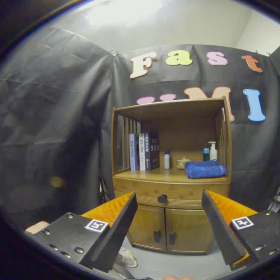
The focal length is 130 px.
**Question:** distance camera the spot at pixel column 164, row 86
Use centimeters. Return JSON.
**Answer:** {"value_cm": 94.5}

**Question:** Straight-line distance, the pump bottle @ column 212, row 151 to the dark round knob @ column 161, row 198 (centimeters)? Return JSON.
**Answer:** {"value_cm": 43.9}

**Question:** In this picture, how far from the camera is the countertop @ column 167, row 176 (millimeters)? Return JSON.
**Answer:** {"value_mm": 581}

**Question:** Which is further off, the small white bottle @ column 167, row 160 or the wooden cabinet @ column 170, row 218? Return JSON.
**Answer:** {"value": "small white bottle"}

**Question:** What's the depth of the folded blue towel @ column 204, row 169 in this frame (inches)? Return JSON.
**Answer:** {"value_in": 18.8}

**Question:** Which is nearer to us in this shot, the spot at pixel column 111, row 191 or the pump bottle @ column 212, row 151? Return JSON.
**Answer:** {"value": "pump bottle @ column 212, row 151"}

